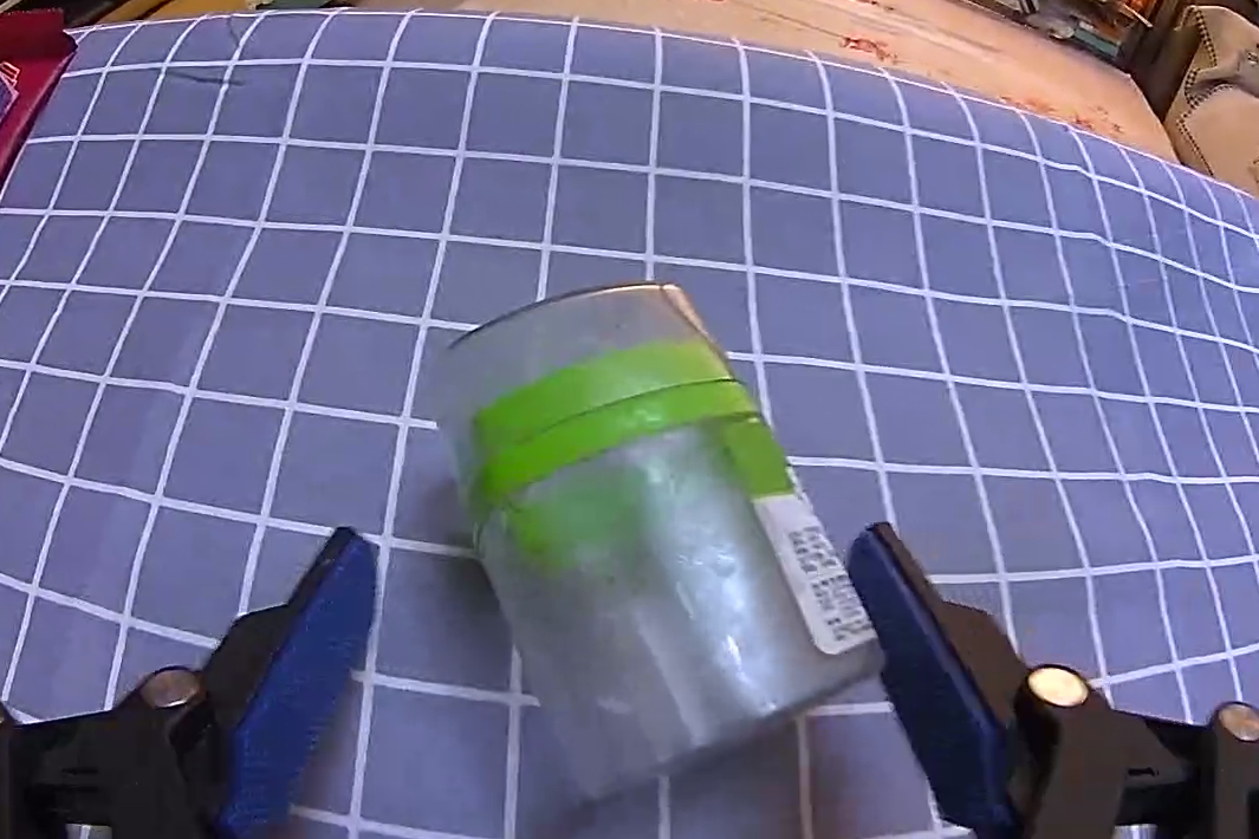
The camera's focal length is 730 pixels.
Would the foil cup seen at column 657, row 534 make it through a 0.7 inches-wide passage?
Nope.
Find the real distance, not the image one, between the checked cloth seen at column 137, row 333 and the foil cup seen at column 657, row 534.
About 5.4 inches.
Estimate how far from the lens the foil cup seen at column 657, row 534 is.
About 3.4 inches.
